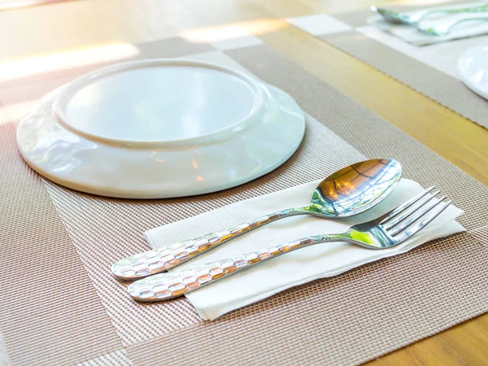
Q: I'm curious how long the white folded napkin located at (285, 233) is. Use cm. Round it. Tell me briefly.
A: It comes to about 18 cm.
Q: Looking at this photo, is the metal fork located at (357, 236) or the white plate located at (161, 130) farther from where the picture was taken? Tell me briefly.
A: The white plate, I'd say.
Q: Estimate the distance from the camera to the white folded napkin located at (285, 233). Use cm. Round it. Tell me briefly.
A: Maybe 49 cm.
